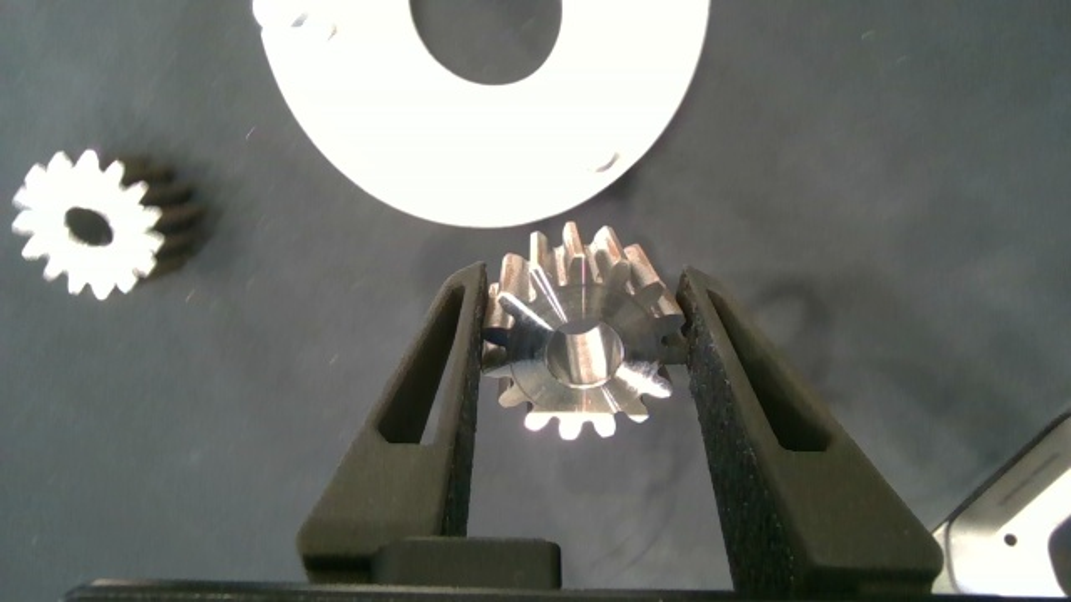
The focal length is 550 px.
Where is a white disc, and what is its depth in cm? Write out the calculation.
Position in the image: (486, 101)
Edges: (293, 114), (675, 114)
Size in the image = 675 - 293 = 382 px
Physical size ≈ 12.2 cm
Distance from the camera = focal length * physical size / size in the image = 550 * 12.2 / 382 = 17.6 cm
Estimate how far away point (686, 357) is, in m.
0.115
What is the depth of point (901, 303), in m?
0.206
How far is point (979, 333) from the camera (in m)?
0.211
